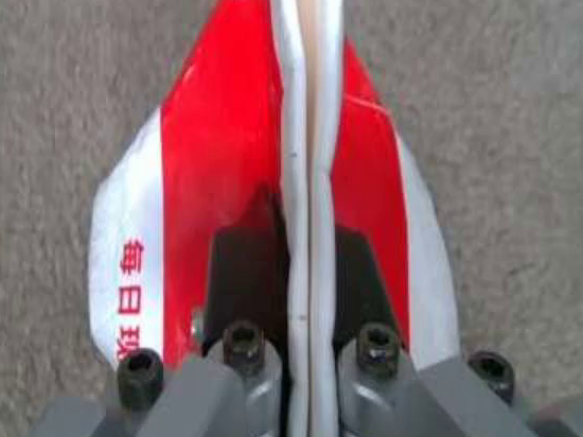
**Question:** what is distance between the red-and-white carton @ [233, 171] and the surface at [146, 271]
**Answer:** 3 centimetres.

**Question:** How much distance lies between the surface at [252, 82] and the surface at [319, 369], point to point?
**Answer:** 6 centimetres.

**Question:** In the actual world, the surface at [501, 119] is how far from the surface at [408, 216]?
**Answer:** 6 centimetres.

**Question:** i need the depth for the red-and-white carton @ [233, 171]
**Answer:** 13 centimetres.

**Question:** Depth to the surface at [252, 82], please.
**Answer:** 14 centimetres.

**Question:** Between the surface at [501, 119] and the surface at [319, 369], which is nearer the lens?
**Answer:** The surface at [319, 369].

